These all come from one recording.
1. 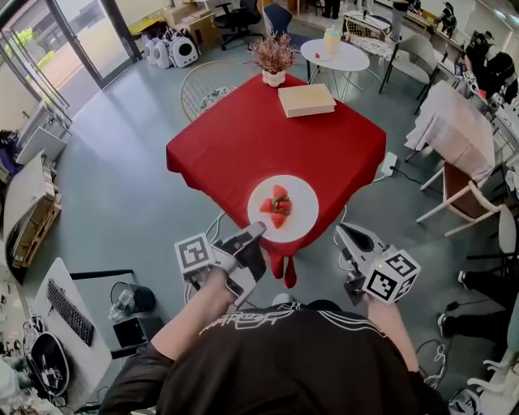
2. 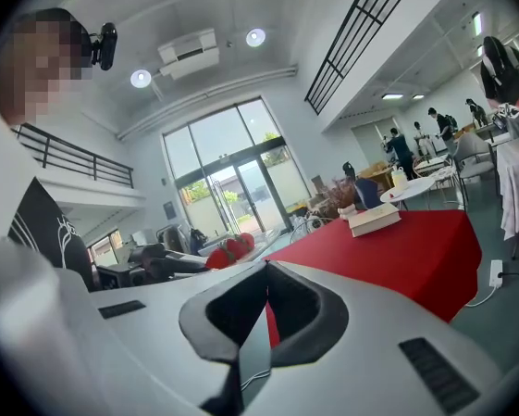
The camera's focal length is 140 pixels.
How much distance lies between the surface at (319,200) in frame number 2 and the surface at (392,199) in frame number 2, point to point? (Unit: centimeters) Best guess: 255 centimetres.
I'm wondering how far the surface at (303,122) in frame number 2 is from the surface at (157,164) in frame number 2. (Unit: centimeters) Roughly 448 centimetres in a straight line.
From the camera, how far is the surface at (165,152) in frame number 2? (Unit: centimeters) 360 centimetres or so.
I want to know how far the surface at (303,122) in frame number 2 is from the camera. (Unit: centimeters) 366 centimetres, roughly.
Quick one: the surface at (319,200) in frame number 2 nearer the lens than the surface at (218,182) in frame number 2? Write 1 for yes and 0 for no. 1
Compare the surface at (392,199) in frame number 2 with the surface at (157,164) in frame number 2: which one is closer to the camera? The surface at (392,199) in frame number 2 is nearer.
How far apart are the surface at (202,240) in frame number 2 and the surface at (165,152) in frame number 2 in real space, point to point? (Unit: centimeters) The distance is about 281 centimetres.
